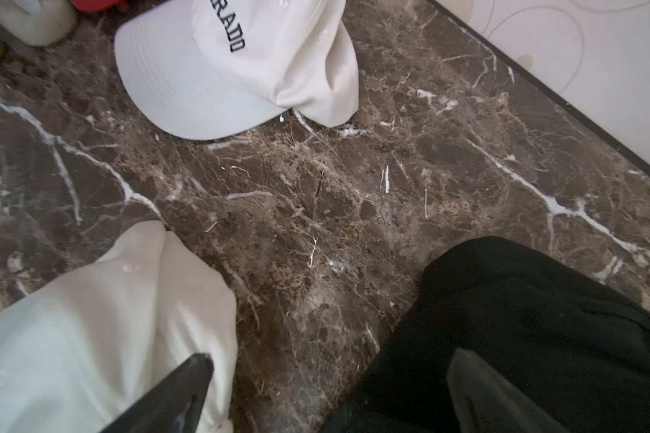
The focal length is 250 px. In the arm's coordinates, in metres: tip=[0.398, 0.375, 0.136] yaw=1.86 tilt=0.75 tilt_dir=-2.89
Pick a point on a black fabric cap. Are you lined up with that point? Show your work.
Black fabric cap: pixel (536, 310)
Where the gripper would land if lowered straight down: (329, 331)
Error right in the image ≈ 0.108 m
Error up in the image ≈ 0.018 m
Image right, in the arm's axes = (cos(yaw), sin(yaw)) = (cos(1.86), sin(1.86)) = (-0.285, 0.958)
Image up, in the arm's axes = (-sin(yaw), cos(yaw)) = (-0.958, -0.285)
Move = error right · image right + error up · image up = 0.108 · (-0.285, 0.958) + 0.018 · (-0.958, -0.285) = (-0.048, 0.098) m
Target = tip + move = (0.398, 0.375) + (-0.048, 0.098) = (0.350, 0.473) m
Distance to move = √((-0.048)² + 0.098²) = 0.109 m
Lined up (within 0.02 m)? 0.109 ≥ 0.02, so no
